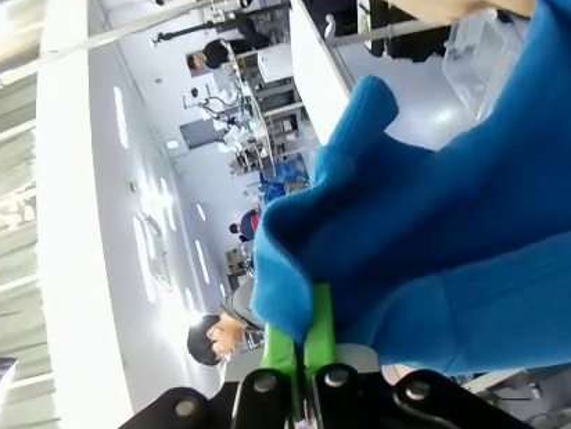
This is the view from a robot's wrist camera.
Check whether the distance from the camera to point 45,115 exceeds 3 m. yes
From where this photo was taken, how far away is point 155,270, in metres? Answer in a sentence. The distance between the camera and point 155,270 comes out to 5.73 m.
What depth does the camera see point 458,85 at, in metres? Answer in a sentence. The camera sees point 458,85 at a depth of 2.24 m.
Is it point 207,226 or point 124,246 that's closer to the camera? Answer in a sentence. In the depth comparison of point 207,226 and point 124,246, the closer one is point 124,246.
From the camera, how far is point 93,208, in metres? Answer in a sentence. The camera depth at point 93,208 is 4.47 m.
How far does the camera sit from point 167,368, in metres? Answer in a sentence. From the lens, point 167,368 is about 4.83 m away.
In three-dimensional space, how far apart are point 155,270 and point 458,85, in metres? Answer in a sentence. The distance separating point 155,270 and point 458,85 is roughly 4.38 m.
